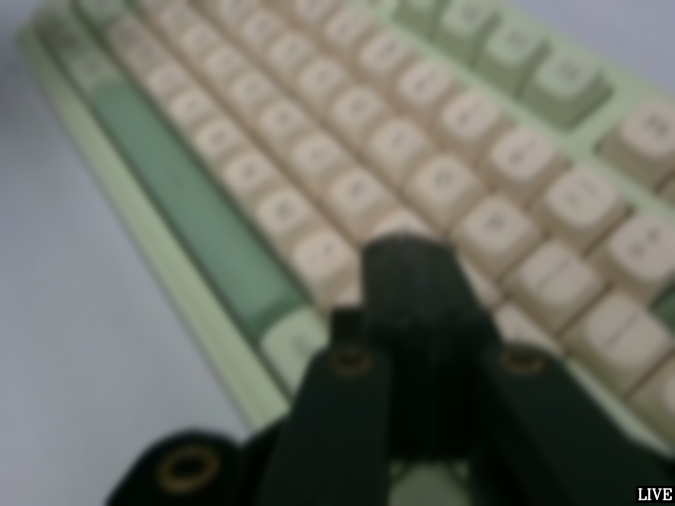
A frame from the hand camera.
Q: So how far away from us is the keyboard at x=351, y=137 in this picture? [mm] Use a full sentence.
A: By my estimate, the keyboard at x=351, y=137 is 154 mm from the camera.
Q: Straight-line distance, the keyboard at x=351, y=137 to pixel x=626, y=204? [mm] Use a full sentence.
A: The 3D distance between the keyboard at x=351, y=137 and pixel x=626, y=204 comes to 77 mm.
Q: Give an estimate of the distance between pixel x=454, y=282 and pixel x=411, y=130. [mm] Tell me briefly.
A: Straight-line distance, pixel x=454, y=282 to pixel x=411, y=130: 77 mm.
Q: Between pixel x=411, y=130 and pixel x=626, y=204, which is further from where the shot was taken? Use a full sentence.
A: For pixel x=626, y=204 versus pixel x=411, y=130, the deeper object is pixel x=411, y=130.
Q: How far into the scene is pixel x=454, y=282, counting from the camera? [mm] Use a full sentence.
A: The camera sees pixel x=454, y=282 at a depth of 82 mm.
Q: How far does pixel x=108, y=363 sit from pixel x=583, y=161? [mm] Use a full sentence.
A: As the crow flies, pixel x=583, y=161 to pixel x=108, y=363 is 152 mm.
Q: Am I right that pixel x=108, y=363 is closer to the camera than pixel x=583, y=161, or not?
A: no
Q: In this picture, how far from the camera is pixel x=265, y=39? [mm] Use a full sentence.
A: Measured from the camera, pixel x=265, y=39 is 181 mm away.
